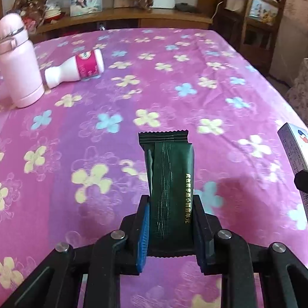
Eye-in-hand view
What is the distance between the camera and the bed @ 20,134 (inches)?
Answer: 8.7 in
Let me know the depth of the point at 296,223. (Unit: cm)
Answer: 15.7 cm
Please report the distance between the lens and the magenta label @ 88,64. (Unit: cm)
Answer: 27.6 cm
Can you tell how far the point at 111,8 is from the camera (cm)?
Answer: 110.6 cm
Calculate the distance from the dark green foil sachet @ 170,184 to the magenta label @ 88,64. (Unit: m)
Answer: 0.270 m
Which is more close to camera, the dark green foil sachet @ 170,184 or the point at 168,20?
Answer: the dark green foil sachet @ 170,184
